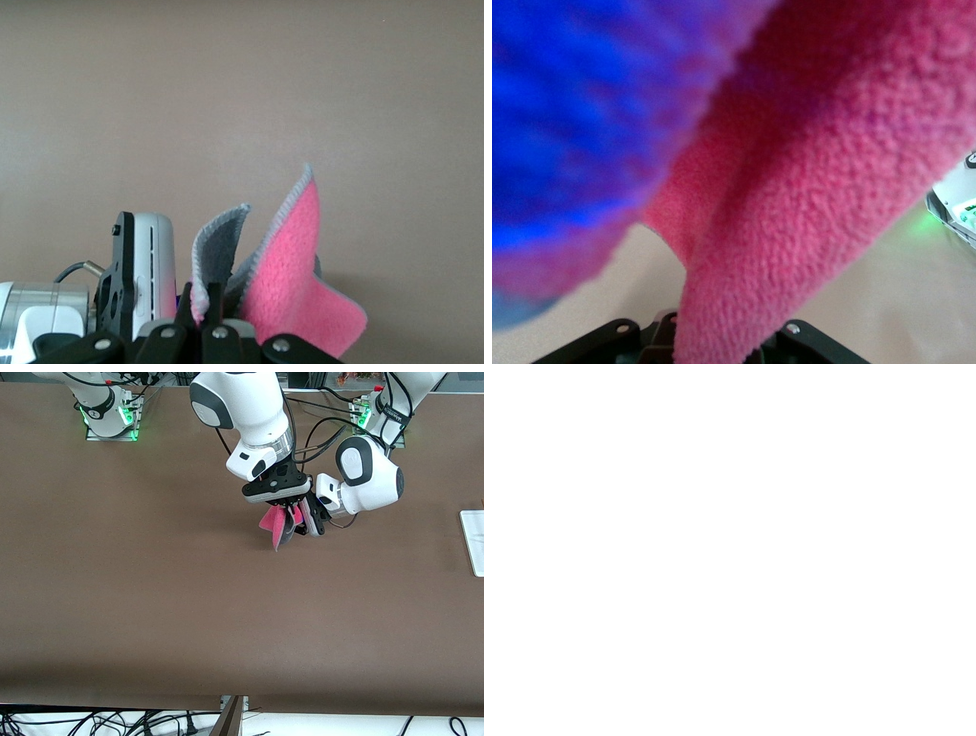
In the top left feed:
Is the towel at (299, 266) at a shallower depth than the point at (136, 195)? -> yes
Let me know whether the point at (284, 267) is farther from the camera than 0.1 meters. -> yes
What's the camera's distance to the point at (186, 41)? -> 0.57 meters
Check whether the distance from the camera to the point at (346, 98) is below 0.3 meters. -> no
